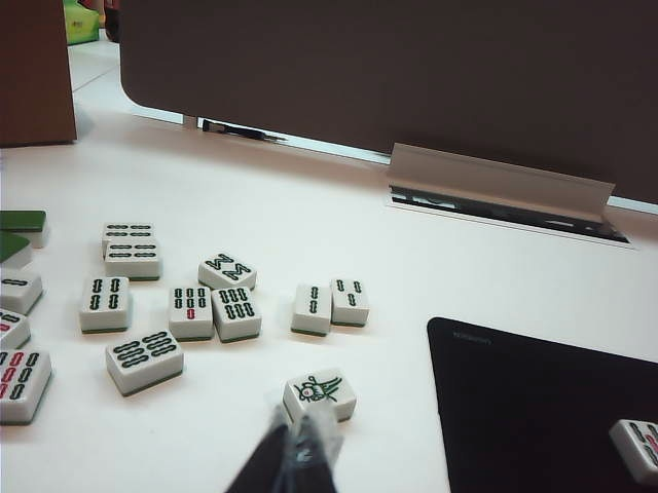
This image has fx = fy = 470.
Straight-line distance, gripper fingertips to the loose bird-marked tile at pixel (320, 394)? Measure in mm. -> 241 mm
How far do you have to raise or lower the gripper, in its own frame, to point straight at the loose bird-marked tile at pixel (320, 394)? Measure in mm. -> down 170 mm
